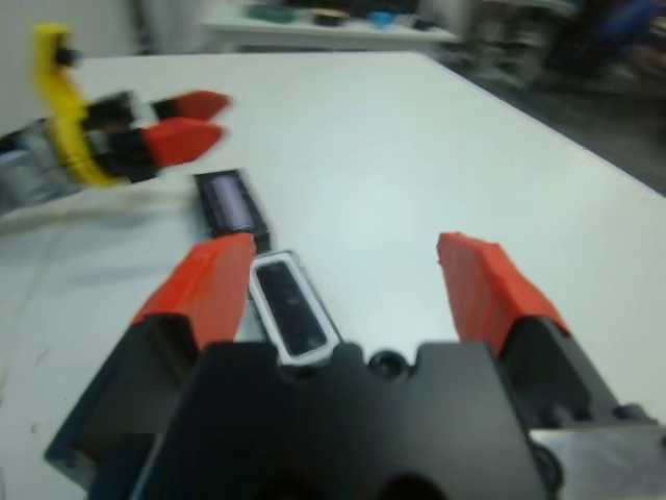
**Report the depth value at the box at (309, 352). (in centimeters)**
Close to 20.4 cm.

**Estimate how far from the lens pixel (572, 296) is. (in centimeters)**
It's roughly 30.2 cm from the lens.

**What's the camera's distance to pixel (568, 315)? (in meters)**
Roughly 0.284 m from the viewpoint.

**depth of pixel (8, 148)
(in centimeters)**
Roughly 22.0 cm.

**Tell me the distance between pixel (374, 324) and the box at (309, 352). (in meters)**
Straight line: 0.067 m.

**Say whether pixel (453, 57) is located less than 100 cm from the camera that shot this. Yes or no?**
no

